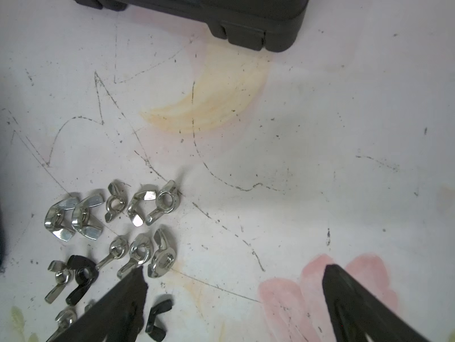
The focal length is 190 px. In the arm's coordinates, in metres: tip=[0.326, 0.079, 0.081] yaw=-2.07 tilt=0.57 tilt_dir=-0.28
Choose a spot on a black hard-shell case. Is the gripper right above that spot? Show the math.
Black hard-shell case: at (229, 18)
Where the gripper would land: (245, 239)
Error right in the picture ≈ -0.008 m
Error up in the picture ≈ 0.149 m
Picture right, in the arm's axes = (cos(yaw), sin(yaw)) = (cos(-2.07), sin(-2.07)) = (-0.479, -0.878)
Picture up, in the arm's axes = (-sin(yaw), cos(yaw)) = (0.878, -0.479)
Move = error right × picture right + error up × picture up = -0.008 × (-0.479, -0.878) + 0.149 × (0.878, -0.479) = (0.135, -0.064) m
Goal = tip + move = (0.326, 0.079) + (0.135, -0.064) = (0.461, 0.015) m
Length of the move = √(0.135² + (-0.064)²) = 0.149 m
Lined up (within 0.02 m)? 0.149 ≥ 0.02, so no
